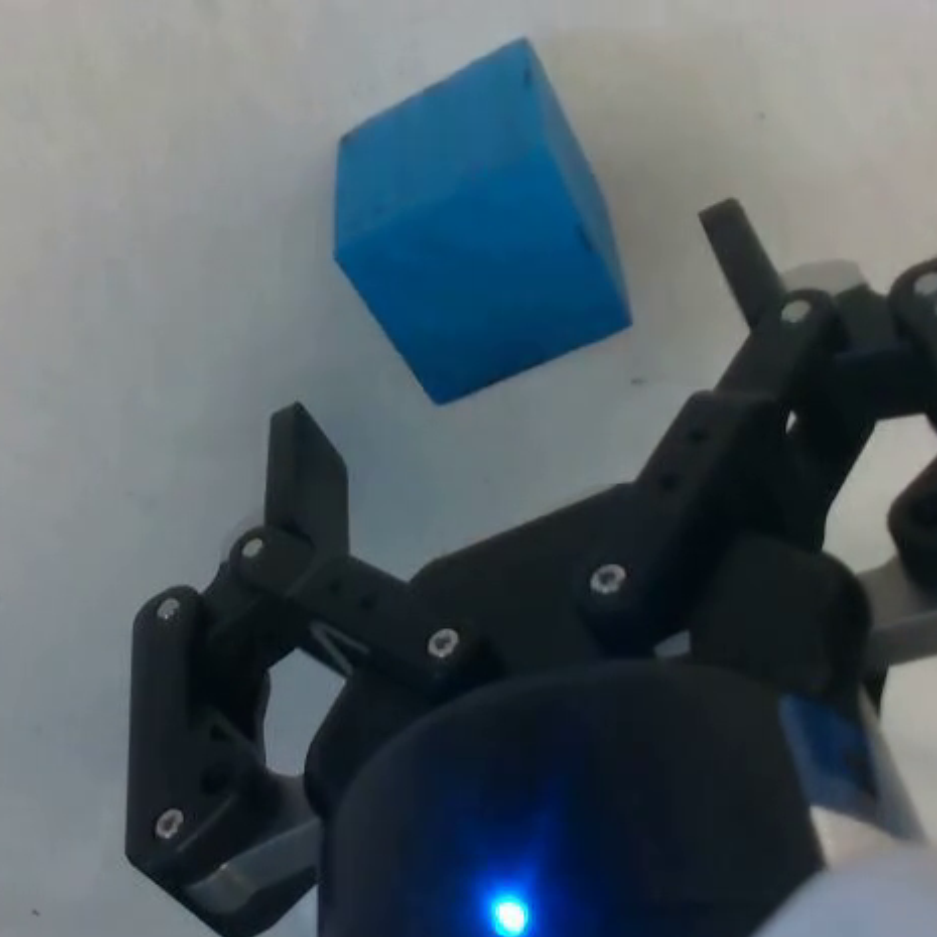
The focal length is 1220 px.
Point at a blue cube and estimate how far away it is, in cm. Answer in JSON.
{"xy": [480, 220], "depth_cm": 24.6}
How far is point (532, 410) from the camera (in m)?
0.35
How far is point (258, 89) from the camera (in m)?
0.28
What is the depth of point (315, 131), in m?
0.29
